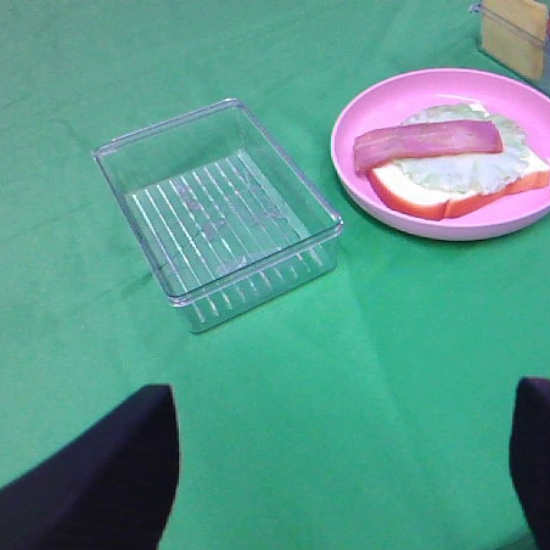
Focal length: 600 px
Input: How far should the end effector advance along its axis to be level with the bacon strip at [459, 136]? Round it. Say it as you would aloud.
Output: Forty-one centimetres
Input: What lateral offset separates the bacon strip at [459, 136] from the gripper's fingertips? Round it. Say it as you would aloud.
Output: Right by eleven centimetres
Input: gripper pushed 50 centimetres where it points... still short of the green cloth at [346, 410]? Reply YES or NO.
Output: NO
